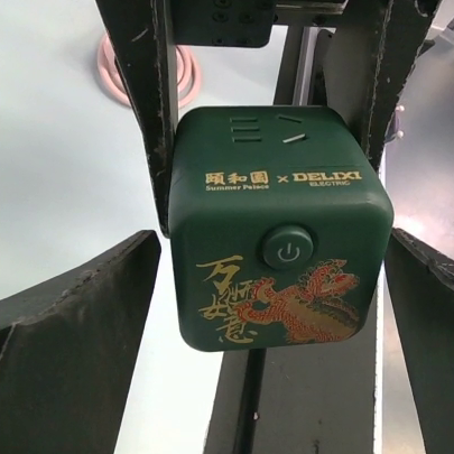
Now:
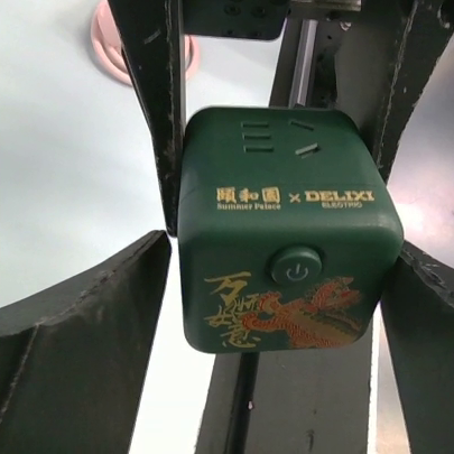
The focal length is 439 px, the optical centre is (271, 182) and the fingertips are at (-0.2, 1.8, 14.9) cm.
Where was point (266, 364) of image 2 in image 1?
[270, 376]
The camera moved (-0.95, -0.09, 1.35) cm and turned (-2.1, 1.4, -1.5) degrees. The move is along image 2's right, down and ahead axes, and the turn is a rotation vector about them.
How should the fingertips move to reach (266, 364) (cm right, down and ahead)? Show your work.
Same point in image 1: (270, 376)
Lens distortion: small
Corrected for the turn = (270, 376) rotated by (2.1, -1.4, 1.5) degrees = (255, 357)
Shift in x = 255 - 266 = -11 px
Pixels from centre = 255 - 271 = -16 px
Depth = (focal length * move right - pixels from centre * move ahead) / shift = (439 * (-0.95) - (-16) * 1.35) / (-11) = (-417.05 - (-21.6)) / (-11) = -395.45 / (-11) = 35.9 cm
Right of the camera: about -0.4 cm
Down from the camera: about 15.1 cm
Offset = (right, down, depth) - fingertips = (-0.4, 15.1, 35.9) - (-0.2, 1.8, 14.9) = (-0.2, 13.3, 21.0) cm
Would the fingertips close on that exact spot? no
